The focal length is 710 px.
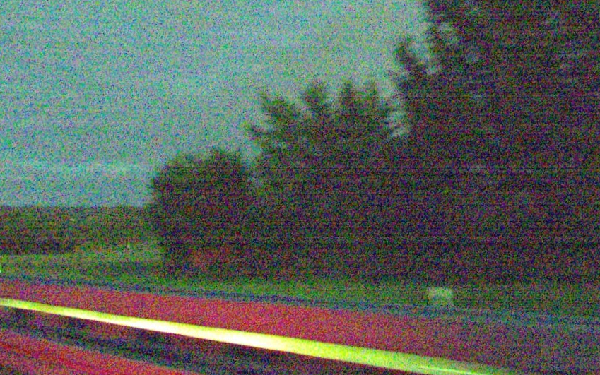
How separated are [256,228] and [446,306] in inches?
711

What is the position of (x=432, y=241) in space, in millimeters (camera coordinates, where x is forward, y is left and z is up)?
(26541, -5047, -1980)

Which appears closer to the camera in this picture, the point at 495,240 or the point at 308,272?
the point at 495,240

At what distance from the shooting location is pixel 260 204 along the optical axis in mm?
34744

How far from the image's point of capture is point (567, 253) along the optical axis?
22274 mm

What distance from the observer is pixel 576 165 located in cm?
2212

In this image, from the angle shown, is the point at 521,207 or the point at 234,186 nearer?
the point at 521,207

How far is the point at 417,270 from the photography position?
89.1ft

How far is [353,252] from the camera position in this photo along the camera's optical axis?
29.7m

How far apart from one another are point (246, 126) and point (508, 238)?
49.6 ft

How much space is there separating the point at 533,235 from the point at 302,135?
48.8ft

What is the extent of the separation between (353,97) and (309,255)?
23.3 ft

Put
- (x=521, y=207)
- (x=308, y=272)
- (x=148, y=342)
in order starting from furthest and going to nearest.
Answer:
(x=308, y=272) → (x=521, y=207) → (x=148, y=342)

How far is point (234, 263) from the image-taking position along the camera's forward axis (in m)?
36.0

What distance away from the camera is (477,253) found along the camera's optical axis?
25141 millimetres

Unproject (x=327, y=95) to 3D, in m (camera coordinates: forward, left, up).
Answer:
(35.44, -1.44, 4.39)

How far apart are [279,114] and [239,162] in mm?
5246

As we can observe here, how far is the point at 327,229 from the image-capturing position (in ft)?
109

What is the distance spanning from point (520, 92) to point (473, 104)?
5.67ft

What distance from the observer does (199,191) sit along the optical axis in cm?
3789

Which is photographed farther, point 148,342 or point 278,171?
point 278,171

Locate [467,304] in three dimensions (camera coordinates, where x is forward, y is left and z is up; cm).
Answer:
(1842, -448, -307)

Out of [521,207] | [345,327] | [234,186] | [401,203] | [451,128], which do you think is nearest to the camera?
[345,327]
